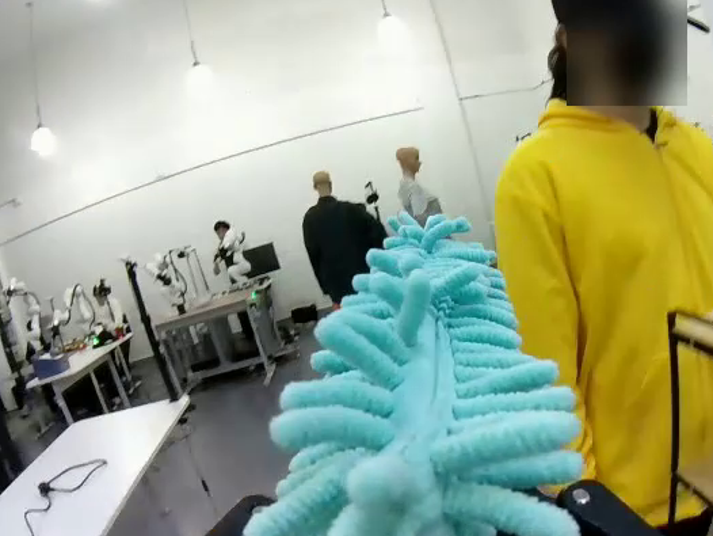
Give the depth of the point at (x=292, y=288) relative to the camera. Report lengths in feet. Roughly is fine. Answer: about 21 feet
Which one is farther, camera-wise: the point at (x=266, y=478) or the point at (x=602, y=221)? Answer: the point at (x=266, y=478)
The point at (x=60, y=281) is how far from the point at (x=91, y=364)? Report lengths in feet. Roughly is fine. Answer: about 10 feet
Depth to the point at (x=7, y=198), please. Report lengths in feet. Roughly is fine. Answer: about 19 feet
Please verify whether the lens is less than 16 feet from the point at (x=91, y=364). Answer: yep
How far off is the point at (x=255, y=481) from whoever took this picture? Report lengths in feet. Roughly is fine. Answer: about 10 feet
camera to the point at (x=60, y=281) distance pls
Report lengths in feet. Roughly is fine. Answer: about 20 feet
